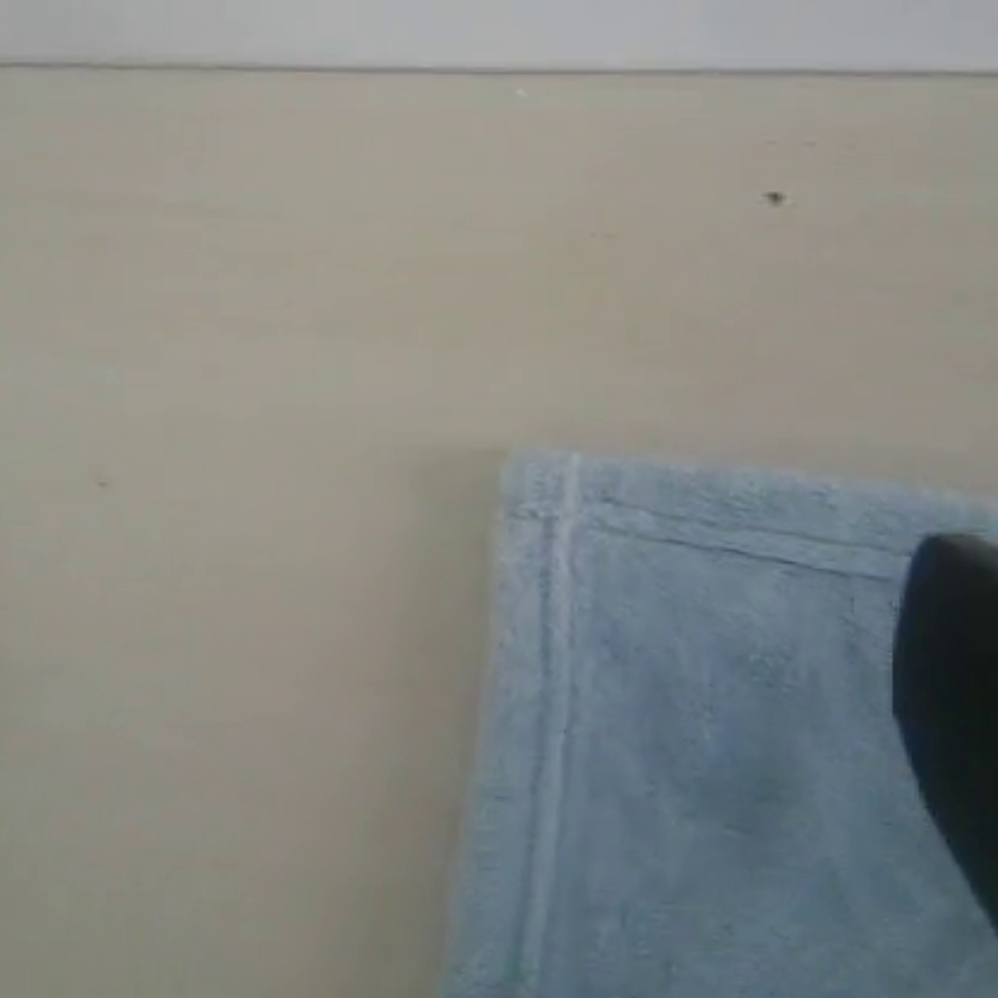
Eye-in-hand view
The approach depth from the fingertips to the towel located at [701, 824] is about 12.2 centimeters.
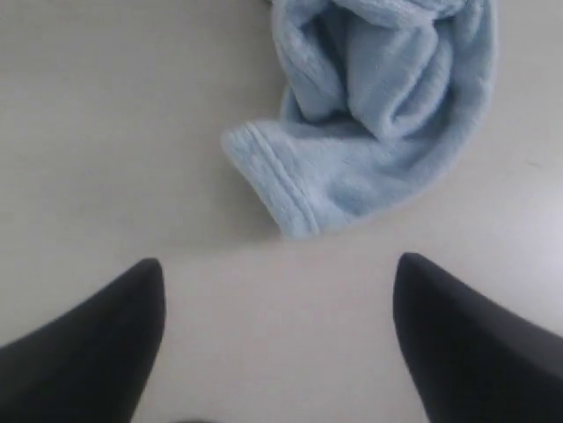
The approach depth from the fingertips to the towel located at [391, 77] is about 17.7 centimeters.
